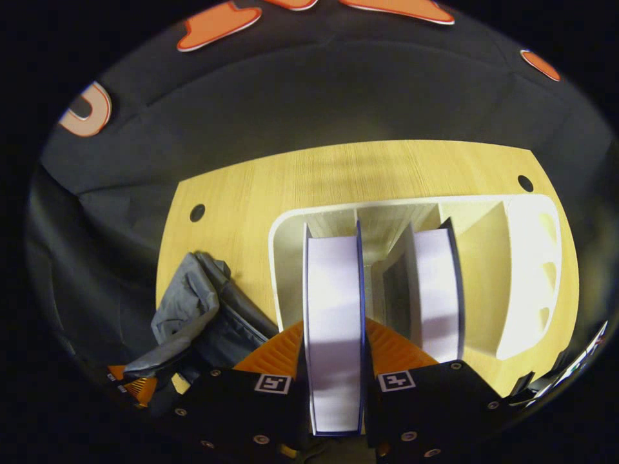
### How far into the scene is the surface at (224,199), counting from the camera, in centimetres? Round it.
Somewhere near 50 cm.

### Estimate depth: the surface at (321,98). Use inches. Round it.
About 12 in.

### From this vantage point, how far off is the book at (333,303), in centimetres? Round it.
The depth is 12 cm.

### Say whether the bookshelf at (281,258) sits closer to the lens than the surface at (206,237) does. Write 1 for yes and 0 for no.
1

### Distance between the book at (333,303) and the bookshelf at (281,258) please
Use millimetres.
Looks like 119 mm.

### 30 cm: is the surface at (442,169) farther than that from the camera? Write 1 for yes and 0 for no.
1

